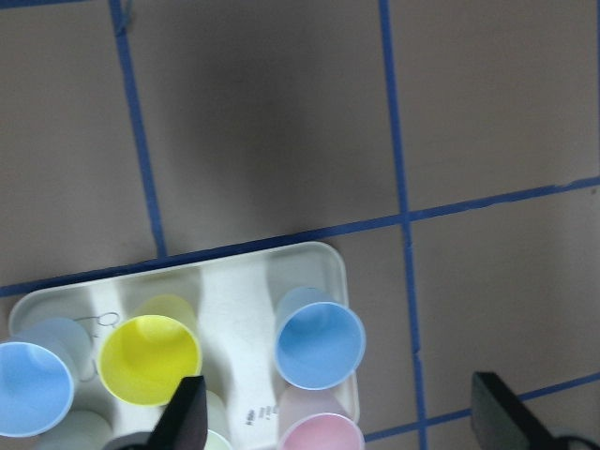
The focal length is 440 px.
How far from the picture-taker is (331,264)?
1.416 feet

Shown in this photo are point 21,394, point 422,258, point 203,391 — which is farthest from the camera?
point 422,258

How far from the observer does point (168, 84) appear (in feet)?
1.250

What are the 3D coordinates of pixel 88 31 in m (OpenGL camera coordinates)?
(-0.181, 0.160, -0.362)

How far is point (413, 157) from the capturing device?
17.17 inches

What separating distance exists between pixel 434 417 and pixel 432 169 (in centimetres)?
27.5

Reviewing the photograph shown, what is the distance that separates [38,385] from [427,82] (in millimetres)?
448

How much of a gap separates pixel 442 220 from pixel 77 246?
35.0cm

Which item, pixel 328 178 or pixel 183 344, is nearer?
pixel 183 344

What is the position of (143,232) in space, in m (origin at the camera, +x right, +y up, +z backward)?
(-0.148, -0.007, -0.398)

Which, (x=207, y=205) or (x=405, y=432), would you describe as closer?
(x=207, y=205)

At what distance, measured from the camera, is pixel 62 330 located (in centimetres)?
38.5

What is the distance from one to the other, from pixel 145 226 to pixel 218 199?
2.75 inches

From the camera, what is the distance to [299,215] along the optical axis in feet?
1.387

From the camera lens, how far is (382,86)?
0.418 m

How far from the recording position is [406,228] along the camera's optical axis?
0.446 m

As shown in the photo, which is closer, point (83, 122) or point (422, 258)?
point (83, 122)

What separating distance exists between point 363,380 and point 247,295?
0.153 meters

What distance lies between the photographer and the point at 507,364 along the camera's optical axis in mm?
495

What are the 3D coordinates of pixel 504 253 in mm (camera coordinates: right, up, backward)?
(213, -31, -472)

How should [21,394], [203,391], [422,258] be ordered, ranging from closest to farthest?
[203,391], [21,394], [422,258]

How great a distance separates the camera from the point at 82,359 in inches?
15.29

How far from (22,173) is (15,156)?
0.051 ft
